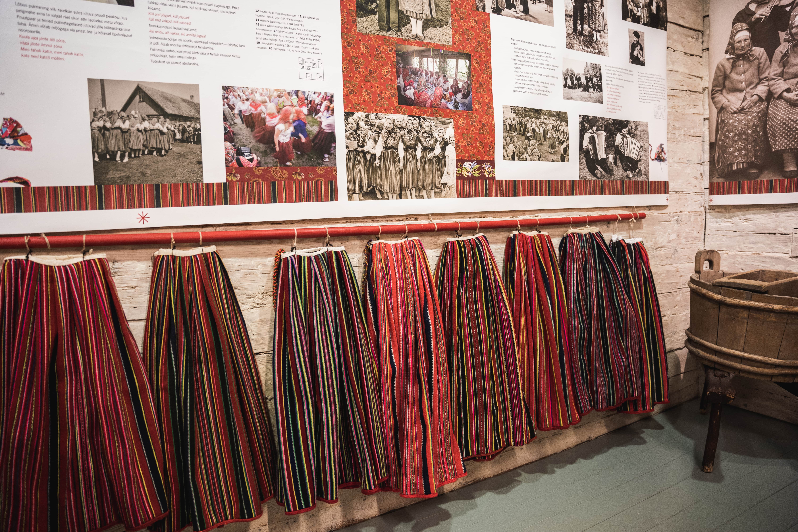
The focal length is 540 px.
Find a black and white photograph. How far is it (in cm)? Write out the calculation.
Location: (144, 132)
Edges: (89, 111), (201, 153)
Size in pixels = √((201 − 89)² + (153 − 111)²) = 120 px
True size ≈ 36.8 cm
Distance = focal length × true size / size in pixels = 540 × 36.8 / 120 = 165.6 cm
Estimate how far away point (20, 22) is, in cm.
152.2
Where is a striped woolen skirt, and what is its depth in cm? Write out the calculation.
Location: (324, 381)
Edges: (317, 250), (331, 501)
Size in pixels = √((331 − 317)² + (501 − 250)²) = 251 px
True size ≈ 83.0 cm
Distance = focal length × true size / size in pixels = 540 × 83.0 / 251 = 178.6 cm
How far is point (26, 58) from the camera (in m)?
1.53
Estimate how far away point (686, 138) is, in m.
2.83
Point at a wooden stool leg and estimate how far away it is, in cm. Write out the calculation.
Location: (716, 401)
Edges: (707, 472), (720, 370)
Size in pixels = √((720 − 707)² + (472 − 370)²) = 103 px
True size ≈ 42.3 cm
Distance = focal length × true size / size in pixels = 540 × 42.3 / 103 = 221.8 cm
